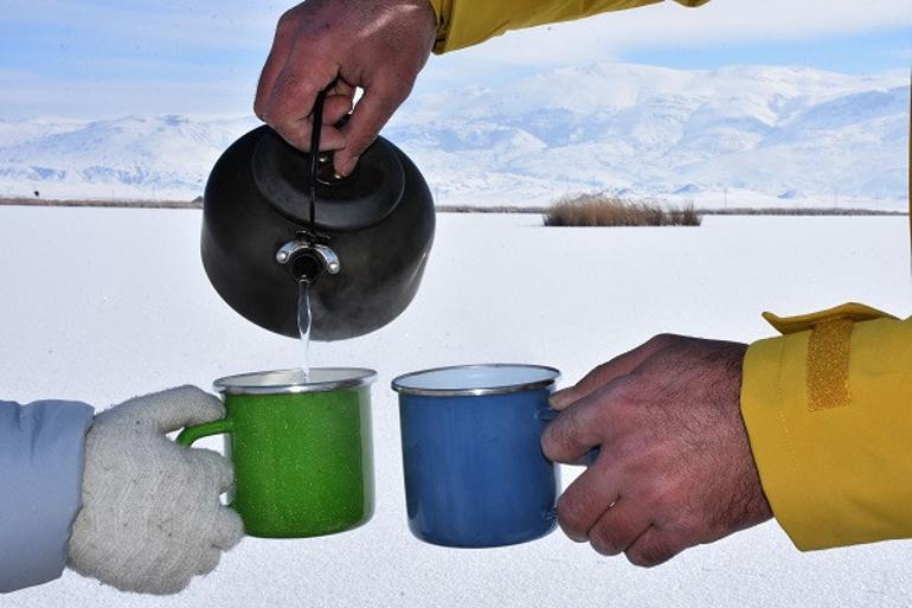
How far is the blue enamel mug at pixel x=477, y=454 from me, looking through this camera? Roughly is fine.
Approx. 0.92 meters.

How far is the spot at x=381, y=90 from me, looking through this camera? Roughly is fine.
Approx. 1.11 meters.

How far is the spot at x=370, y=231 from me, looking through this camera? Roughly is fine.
Approx. 1.05 meters.

